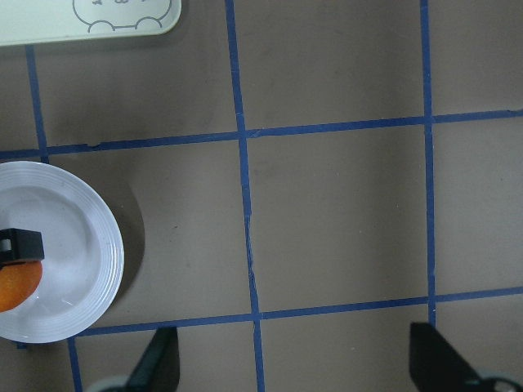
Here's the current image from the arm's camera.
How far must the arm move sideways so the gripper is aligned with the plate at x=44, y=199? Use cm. Close to 27.6 centimeters to the left.
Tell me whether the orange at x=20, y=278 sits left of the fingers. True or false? true
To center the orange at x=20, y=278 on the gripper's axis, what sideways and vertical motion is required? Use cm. It's 27.2 centimeters to the left and 5.7 centimeters down.
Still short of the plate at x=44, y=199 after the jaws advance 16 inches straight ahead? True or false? false
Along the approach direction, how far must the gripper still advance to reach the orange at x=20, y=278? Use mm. I'd say 238 millimeters.
